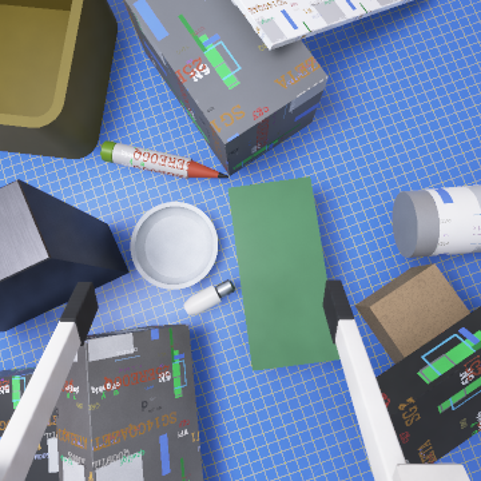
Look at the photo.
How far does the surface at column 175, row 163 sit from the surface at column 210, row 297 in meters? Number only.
0.109
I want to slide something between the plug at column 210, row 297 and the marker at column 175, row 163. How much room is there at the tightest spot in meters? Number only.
0.081
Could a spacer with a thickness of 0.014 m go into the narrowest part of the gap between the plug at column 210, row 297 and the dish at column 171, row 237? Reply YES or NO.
NO
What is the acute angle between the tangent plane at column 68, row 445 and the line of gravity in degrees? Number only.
47
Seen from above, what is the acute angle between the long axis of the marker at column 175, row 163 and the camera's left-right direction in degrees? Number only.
13
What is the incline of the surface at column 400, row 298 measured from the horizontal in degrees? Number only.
1
